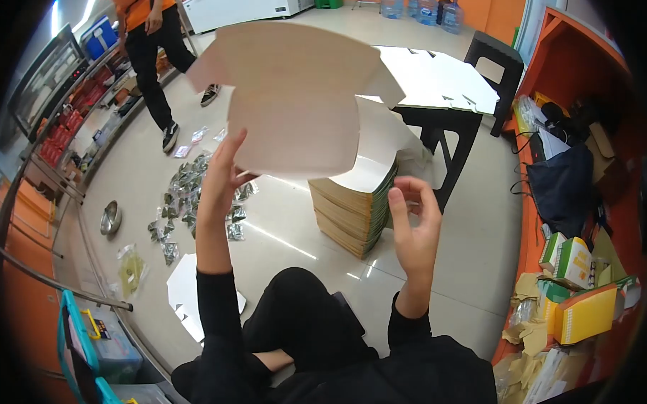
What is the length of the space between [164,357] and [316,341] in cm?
63.6

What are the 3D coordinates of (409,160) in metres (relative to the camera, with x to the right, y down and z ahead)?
(0.182, -0.088, 0.432)

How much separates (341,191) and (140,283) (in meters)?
0.979

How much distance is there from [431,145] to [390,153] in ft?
1.828

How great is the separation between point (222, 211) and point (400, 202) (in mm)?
235

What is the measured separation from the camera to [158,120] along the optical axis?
102.3 centimetres

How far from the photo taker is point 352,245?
611 millimetres

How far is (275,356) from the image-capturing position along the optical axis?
1.580 ft

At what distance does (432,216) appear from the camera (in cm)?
23.2

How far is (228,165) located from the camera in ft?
0.886

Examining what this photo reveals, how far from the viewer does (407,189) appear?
262mm

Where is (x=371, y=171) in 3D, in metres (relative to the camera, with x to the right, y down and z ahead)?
(0.088, -0.057, 0.394)

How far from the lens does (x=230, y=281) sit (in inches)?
12.72

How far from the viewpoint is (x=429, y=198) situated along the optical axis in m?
0.238

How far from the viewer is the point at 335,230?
0.619m

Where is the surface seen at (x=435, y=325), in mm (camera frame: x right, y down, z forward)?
(350, 384, 534)
